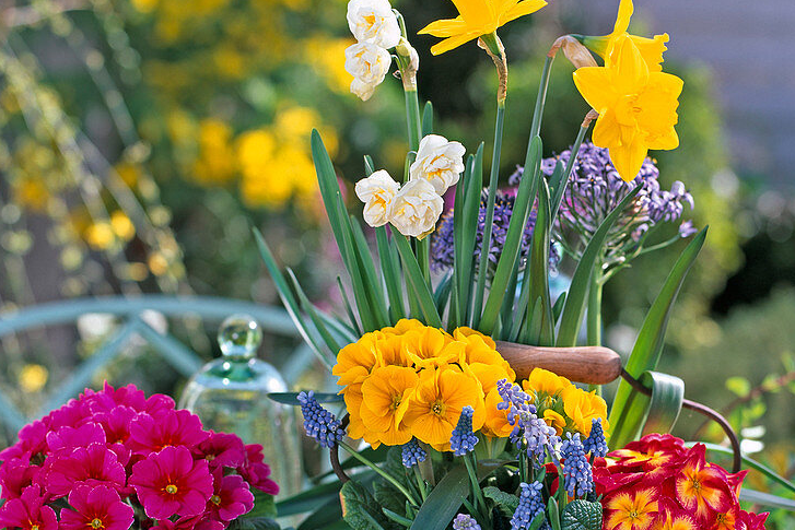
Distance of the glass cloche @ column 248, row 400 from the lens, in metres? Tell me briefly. About 1.61 m from the camera.
